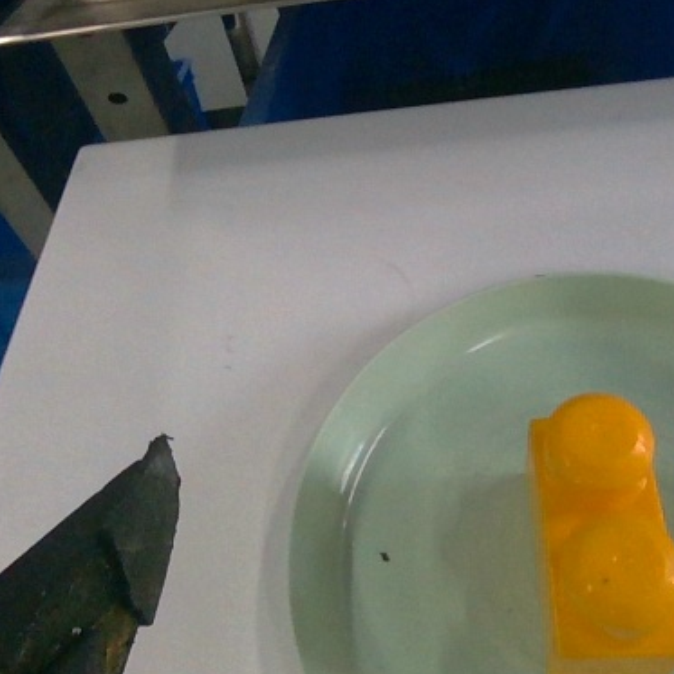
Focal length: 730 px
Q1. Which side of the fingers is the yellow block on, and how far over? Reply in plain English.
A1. The horizontal offset in the image from the tool tip to the yellow block is 3.7 centimetres to the right.

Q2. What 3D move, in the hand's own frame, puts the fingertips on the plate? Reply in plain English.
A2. From the current fingertip position, the plate is reached by moving 0.4 centimetres to the left, 10.6 centimetres down and 6.3 centimetres forward.

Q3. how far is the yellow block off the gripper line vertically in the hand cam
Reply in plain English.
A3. The tool-frame vertical offset from the gripper line to the yellow block comes out to 5.5 centimetres down.

